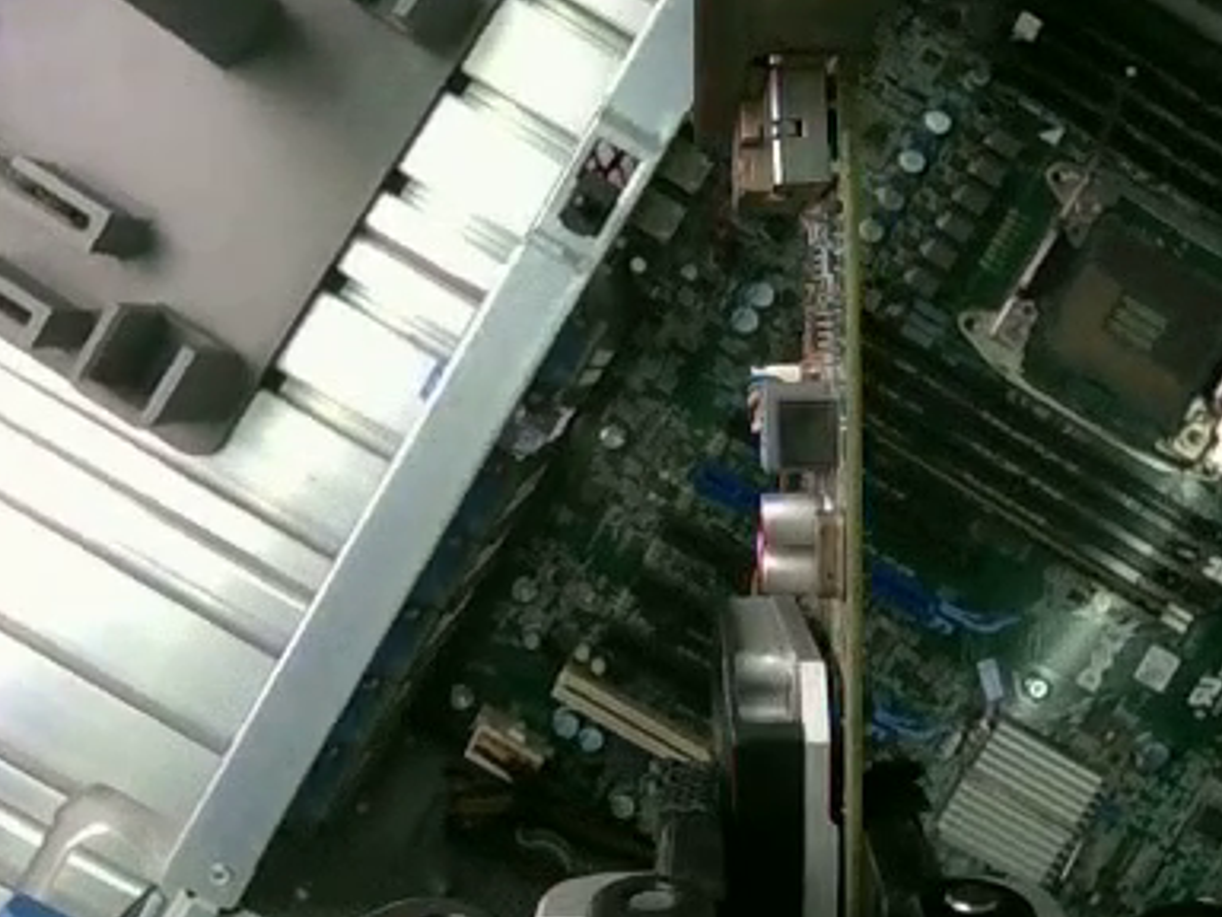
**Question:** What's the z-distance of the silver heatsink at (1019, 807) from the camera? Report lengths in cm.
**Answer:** 42.3

